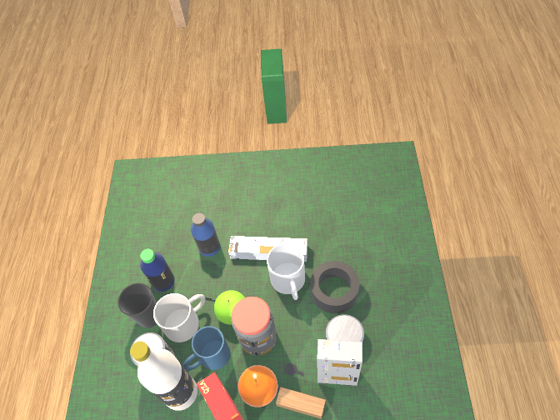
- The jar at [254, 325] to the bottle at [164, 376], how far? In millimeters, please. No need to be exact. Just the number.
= 202
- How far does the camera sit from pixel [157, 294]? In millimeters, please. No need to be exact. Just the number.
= 1245
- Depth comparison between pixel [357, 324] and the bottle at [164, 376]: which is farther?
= pixel [357, 324]
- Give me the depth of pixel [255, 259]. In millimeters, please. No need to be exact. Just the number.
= 1277
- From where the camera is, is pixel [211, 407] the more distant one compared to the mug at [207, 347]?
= No
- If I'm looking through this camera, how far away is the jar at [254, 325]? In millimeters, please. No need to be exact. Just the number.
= 1033
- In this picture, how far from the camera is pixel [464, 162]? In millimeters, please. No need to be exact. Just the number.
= 2189
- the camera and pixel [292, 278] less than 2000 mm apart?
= Yes
